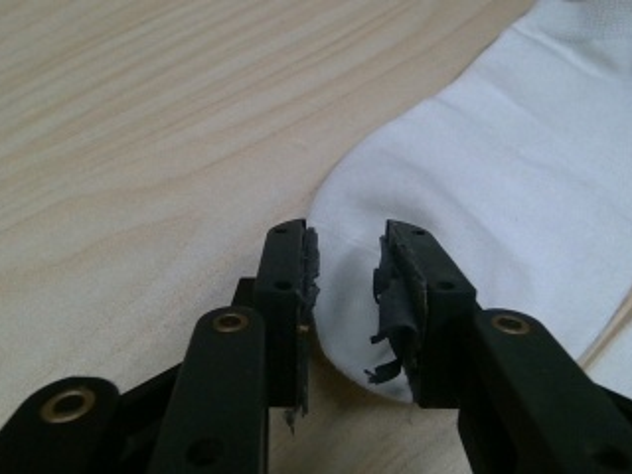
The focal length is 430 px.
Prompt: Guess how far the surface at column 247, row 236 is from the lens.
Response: 12.0 cm.

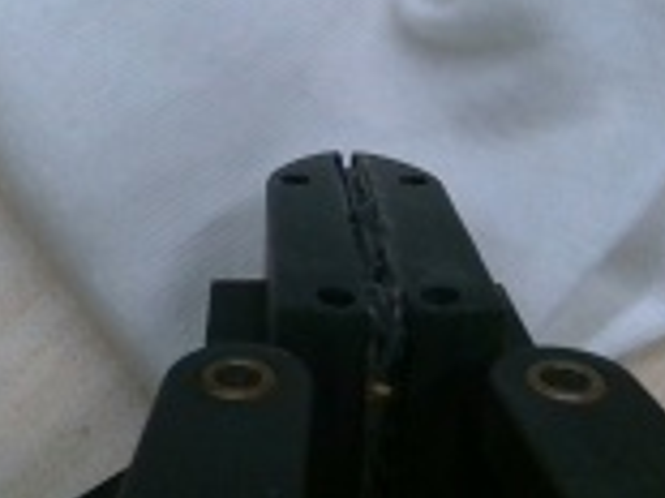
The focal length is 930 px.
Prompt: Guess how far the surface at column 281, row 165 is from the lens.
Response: 9.8 cm.

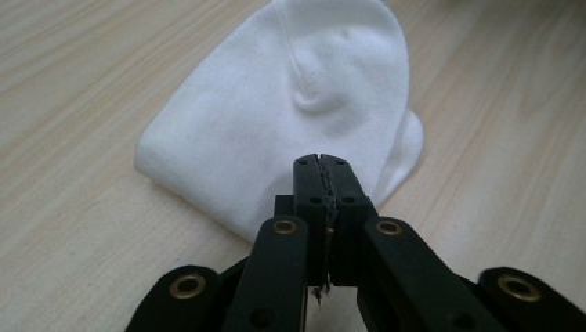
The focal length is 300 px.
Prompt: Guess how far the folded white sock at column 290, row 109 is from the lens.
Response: 10.1 cm.

